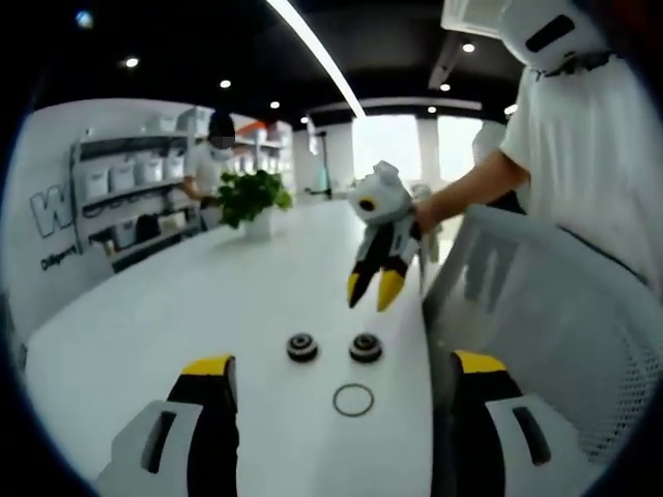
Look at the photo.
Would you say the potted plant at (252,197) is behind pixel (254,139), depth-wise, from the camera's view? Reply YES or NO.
NO.
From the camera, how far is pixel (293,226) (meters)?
Approx. 1.063 m.
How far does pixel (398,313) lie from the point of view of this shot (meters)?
Approx. 0.346 m.
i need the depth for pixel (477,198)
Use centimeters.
Approx. 32.5 cm.
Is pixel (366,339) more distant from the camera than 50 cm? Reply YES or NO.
NO.
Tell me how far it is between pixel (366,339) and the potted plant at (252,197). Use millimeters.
Approx. 729 mm.
